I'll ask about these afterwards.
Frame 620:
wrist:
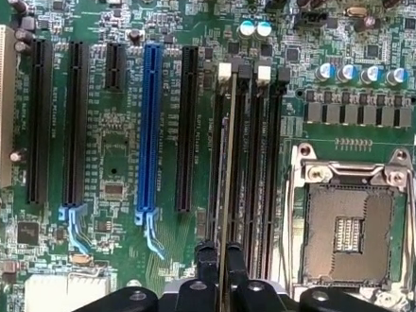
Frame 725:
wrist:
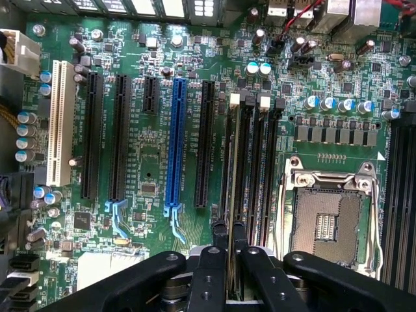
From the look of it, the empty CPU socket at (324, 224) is 19.0 centimeters from the camera.
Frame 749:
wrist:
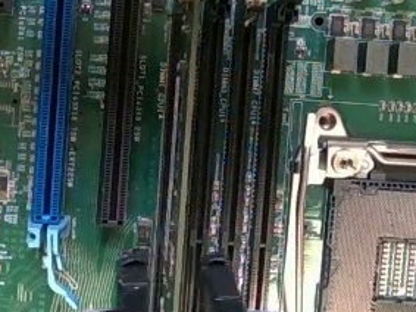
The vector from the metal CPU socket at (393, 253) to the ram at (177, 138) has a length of 8.0 centimeters.
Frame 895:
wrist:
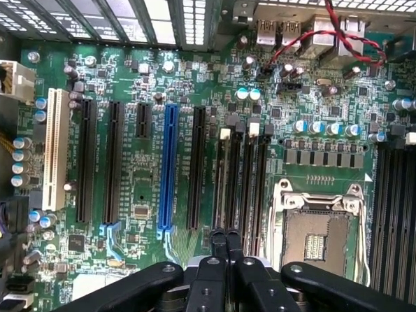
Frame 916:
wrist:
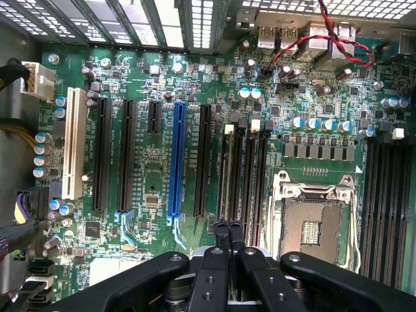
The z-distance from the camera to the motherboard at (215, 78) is 21.1 centimeters.
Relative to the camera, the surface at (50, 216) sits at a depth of 19.6 centimeters.
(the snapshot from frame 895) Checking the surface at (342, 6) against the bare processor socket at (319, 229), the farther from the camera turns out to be the bare processor socket at (319, 229).
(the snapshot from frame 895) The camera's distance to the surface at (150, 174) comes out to 20.6 centimeters.
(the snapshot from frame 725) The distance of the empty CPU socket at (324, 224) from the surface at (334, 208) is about 1.4 centimeters.
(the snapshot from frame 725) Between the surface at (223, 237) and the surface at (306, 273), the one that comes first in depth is the surface at (306, 273).
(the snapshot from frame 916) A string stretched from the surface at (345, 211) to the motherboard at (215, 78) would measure 15.7 centimeters.
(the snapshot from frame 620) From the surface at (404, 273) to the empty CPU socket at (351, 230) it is 4.1 centimeters.
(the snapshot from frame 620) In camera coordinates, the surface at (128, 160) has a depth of 20.8 centimeters.
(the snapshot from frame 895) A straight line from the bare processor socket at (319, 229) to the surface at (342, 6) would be 15.3 centimeters long.
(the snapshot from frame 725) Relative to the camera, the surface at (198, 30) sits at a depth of 18.6 centimeters.
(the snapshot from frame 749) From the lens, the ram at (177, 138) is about 18.6 centimeters away.
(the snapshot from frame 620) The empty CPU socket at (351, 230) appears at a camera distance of 21.6 centimeters.
